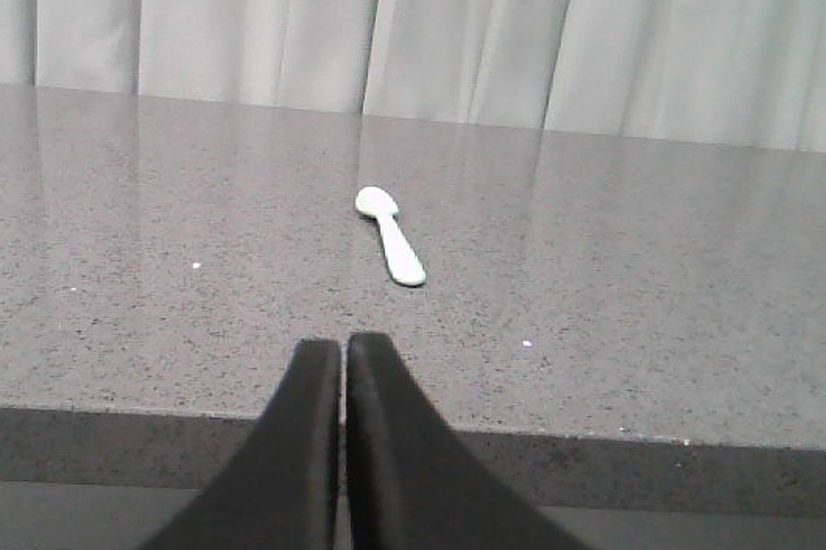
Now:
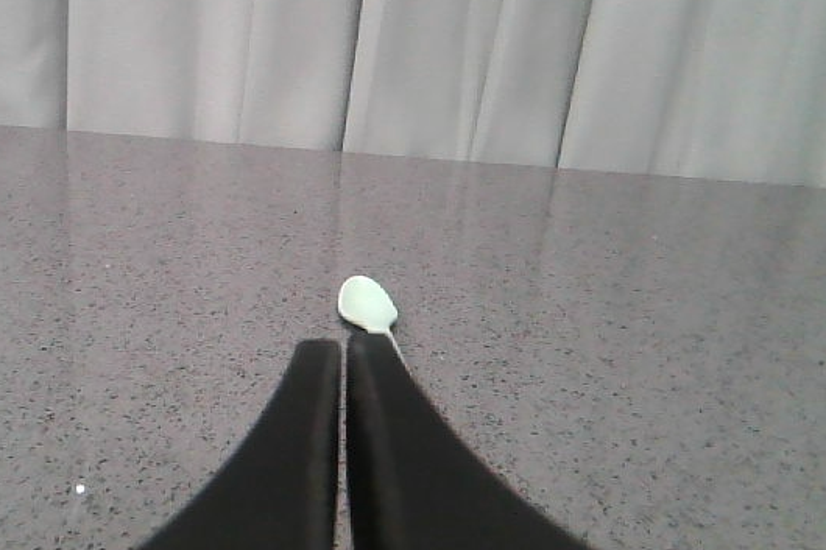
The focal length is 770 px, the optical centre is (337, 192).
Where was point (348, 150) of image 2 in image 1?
[367, 113]
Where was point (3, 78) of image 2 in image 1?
[88, 52]
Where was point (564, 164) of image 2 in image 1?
[549, 126]
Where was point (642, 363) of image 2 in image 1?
[576, 248]
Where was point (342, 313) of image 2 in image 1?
[358, 211]
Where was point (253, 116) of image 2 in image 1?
[288, 84]
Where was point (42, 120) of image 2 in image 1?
[119, 86]
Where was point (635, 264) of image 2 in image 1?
[589, 193]
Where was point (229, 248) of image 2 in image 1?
[274, 174]
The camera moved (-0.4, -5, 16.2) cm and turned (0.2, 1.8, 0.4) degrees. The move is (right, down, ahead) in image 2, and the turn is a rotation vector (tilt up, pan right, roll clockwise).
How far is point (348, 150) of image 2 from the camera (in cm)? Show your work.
In image 1: (367, 113)
Lens distortion: small
Corrected for the turn = (367, 113) rotated by (-0.2, -1.8, -0.4) degrees = (342, 116)
Shift in y = 116 - 150 = -34 px
Pixels from centre = 116 - 192 = -76 px
Depth = (focal length · move down - pixels from centre · move ahead) / shift = (770 · (-5) - (-76) · 16.2) / (-34) = (-3850 - (-1231.2)) / (-34) = -2618.8 / (-34) = 77.0 cm
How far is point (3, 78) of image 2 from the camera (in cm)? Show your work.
In image 1: (88, 52)
Lens distortion: small
Corrected for the turn = (88, 52) rotated by (-0.2, -1.8, -0.4) degrees = (60, 55)
Shift in x = 60 - 3 = 57 px
Pixels from centre = 60 - 337 = -277 px
Depth = (focal length · move right - pixels from centre · move ahead) / shift = (770 · (-0.4) - (-277) · 16.2) / 57 = (-308 - (-4487.4)) / 57 = 4179.4 / 57 = 73.3 cm
